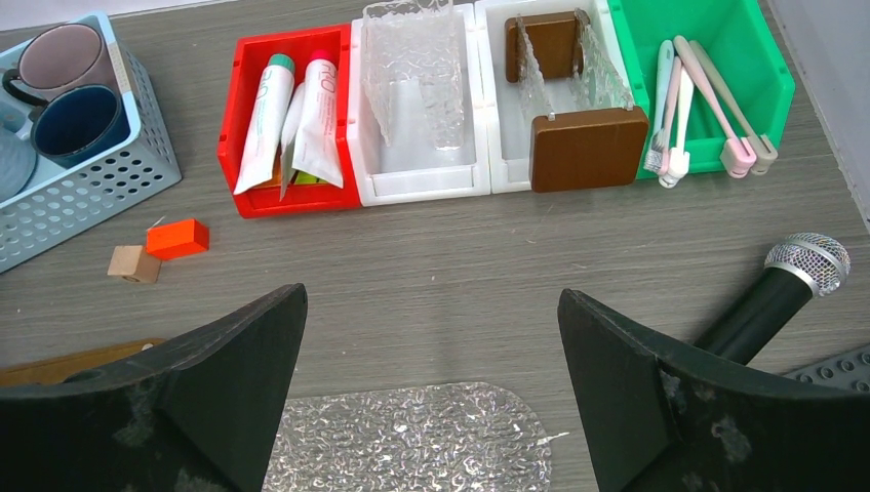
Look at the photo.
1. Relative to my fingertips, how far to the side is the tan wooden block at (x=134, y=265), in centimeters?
left by 28.8
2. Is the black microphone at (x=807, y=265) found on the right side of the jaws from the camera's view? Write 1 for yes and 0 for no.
1
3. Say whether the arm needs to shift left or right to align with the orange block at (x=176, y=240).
left
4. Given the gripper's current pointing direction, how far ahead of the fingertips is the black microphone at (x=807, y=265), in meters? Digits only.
0.115
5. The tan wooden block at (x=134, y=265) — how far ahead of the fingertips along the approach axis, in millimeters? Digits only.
172
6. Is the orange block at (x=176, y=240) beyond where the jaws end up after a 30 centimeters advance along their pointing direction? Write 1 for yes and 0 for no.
0
